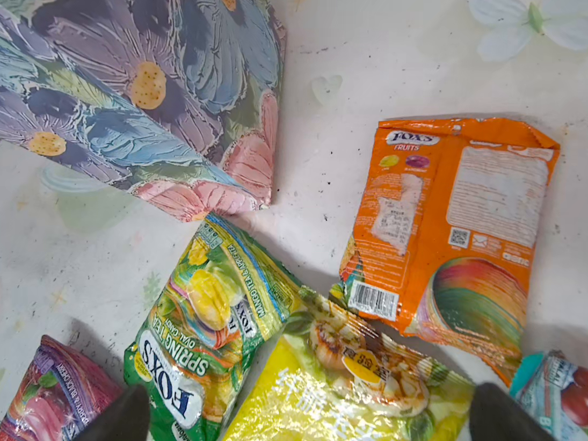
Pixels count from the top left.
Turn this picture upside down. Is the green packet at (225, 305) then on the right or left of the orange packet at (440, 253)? right
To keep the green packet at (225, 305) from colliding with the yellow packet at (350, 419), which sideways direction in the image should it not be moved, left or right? right
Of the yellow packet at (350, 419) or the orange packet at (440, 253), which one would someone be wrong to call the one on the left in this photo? the orange packet
